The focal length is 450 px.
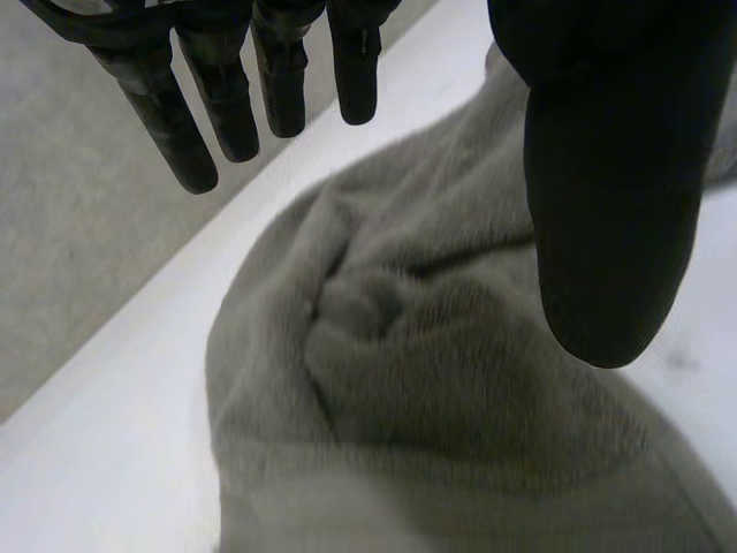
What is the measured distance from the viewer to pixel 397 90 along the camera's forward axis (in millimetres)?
720

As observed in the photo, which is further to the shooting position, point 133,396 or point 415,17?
point 415,17

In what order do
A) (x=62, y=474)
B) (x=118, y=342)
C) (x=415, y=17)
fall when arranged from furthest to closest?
(x=415, y=17), (x=118, y=342), (x=62, y=474)

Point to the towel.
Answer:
[438,392]

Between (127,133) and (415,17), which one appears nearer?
(127,133)

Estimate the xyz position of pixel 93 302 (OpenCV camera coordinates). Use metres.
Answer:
(-0.402, 0.032, 0.654)

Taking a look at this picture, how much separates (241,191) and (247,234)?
132mm

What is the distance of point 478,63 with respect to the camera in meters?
0.655

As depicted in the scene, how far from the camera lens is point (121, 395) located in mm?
532

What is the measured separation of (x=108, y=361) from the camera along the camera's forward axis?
59.4 cm

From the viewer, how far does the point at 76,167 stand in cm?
61.0

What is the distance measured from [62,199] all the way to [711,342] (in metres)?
0.735

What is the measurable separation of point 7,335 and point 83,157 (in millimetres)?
263

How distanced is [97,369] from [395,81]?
62.0 cm

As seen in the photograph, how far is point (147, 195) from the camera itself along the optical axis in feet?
2.181

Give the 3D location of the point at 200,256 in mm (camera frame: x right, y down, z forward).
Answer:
(-246, -35, 659)

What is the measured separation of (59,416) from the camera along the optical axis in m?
0.562

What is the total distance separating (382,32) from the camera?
2.683ft
